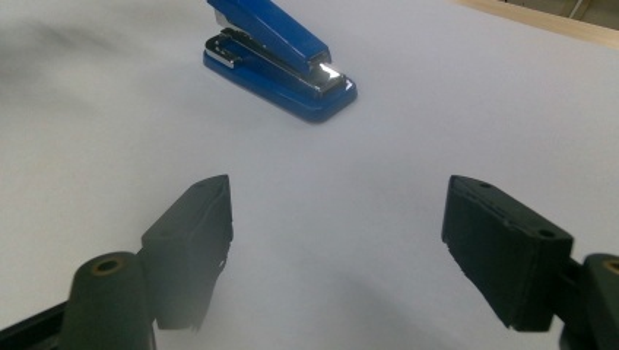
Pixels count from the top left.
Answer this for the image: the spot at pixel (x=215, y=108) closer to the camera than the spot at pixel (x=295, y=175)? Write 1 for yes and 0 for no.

0

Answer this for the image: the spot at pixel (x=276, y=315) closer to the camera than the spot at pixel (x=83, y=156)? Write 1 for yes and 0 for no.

1

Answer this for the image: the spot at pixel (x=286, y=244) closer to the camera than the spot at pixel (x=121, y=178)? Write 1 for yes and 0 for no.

1

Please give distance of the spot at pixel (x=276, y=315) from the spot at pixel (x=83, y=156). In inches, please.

6

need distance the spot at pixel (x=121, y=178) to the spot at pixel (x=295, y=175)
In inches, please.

4

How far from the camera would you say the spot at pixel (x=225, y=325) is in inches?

5

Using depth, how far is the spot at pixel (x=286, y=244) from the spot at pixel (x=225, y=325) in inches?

2

